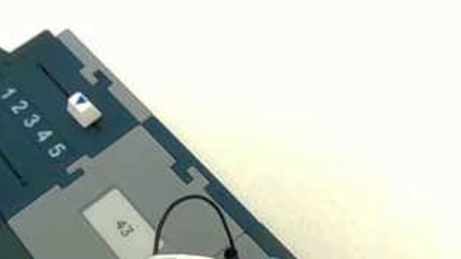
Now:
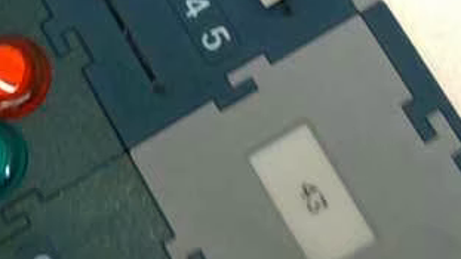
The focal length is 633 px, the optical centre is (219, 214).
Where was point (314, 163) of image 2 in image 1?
[123, 208]
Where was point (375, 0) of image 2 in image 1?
[149, 116]
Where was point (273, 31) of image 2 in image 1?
[91, 141]
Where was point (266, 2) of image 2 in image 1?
[83, 124]
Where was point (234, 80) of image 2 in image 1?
[70, 170]
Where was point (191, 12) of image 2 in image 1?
[42, 138]
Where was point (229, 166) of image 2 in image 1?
[69, 219]
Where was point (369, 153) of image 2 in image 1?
[155, 195]
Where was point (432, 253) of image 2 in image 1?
[199, 244]
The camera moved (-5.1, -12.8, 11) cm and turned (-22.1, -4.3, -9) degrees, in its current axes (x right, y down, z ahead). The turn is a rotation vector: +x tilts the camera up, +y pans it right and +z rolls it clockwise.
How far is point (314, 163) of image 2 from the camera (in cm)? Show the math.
Same point in image 1: (123, 208)
Lens distortion: small
With the camera's turn undone = (123, 208) rotated by (22.1, 4.3, 9) degrees = (188, -61)
Parallax in y = -61 - 163 = -224 px
Pixels from centre = -61 - 214 = -275 px
Depth = (focal length * move down - pixels from centre * move ahead) / parallax = (633 * (-12.8) - (-275) * 11) / (-224) = (-8102.4 - (-3025)) / (-224) = -5077.4 / (-224) = 22.7 cm
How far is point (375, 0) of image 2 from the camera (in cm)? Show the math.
Same point in image 1: (149, 116)
Lens distortion: small
With the camera's turn undone = (149, 116) rotated by (22.1, 4.3, 9) degrees = (230, -171)
Parallax in y = -171 - 0 = -171 px
Pixels from centre = -171 - 214 = -385 px
Depth = (focal length * move down - pixels from centre * move ahead) / parallax = (633 * (-12.8) - (-385) * 11) / (-171) = (-8102.4 - (-4235)) / (-171) = -3867.4 / (-171) = 22.6 cm
